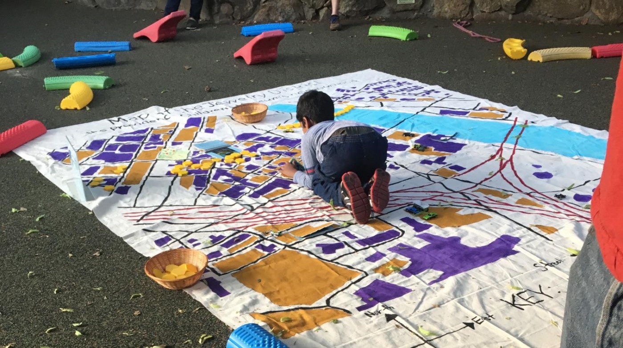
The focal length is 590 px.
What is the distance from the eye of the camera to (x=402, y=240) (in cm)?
245

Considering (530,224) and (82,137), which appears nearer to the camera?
(530,224)

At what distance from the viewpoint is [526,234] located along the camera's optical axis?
245 centimetres

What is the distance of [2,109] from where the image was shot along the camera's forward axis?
14.4 feet

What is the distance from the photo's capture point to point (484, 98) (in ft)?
14.1

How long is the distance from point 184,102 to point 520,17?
412cm

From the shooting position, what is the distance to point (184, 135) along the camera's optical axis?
370 centimetres

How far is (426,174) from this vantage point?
10.1 feet

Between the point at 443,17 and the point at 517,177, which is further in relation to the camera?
the point at 443,17

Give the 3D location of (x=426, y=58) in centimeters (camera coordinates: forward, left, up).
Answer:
(550, -107, 108)

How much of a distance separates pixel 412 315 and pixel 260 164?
153 centimetres

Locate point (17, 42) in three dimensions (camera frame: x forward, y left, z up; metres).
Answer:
(6.44, 3.21, 1.43)

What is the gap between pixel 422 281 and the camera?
217 centimetres

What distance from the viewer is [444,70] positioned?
16.8ft

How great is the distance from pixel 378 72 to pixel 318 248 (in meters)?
2.93

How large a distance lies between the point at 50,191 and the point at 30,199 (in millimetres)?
107

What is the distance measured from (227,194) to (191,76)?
8.14 ft

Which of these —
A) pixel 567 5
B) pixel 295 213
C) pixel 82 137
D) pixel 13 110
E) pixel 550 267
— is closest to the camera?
pixel 550 267

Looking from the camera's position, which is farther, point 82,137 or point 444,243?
point 82,137

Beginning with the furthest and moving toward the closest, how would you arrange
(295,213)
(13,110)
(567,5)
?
(567,5)
(13,110)
(295,213)

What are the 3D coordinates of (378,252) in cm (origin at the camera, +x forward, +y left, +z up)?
(237, -27, -32)

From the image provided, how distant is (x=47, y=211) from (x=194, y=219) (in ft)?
2.41

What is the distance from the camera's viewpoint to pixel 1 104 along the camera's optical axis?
4.48 metres
